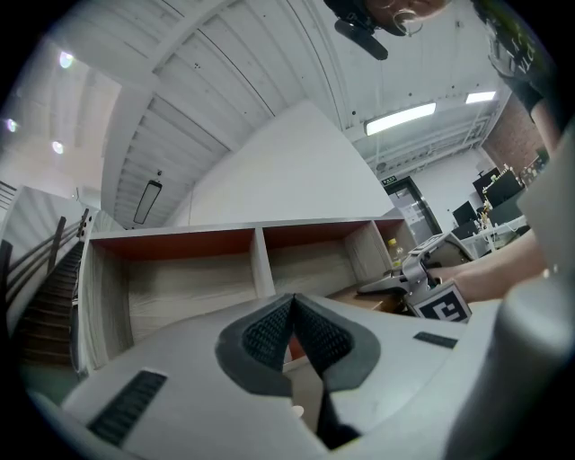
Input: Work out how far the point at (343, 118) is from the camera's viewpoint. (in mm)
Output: 1460 millimetres
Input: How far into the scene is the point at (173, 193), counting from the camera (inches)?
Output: 72 inches
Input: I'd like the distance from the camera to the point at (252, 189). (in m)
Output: 1.07 metres
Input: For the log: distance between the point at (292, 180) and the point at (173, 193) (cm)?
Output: 219 centimetres
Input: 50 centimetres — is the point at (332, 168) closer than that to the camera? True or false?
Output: false
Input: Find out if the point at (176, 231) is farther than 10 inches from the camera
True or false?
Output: false
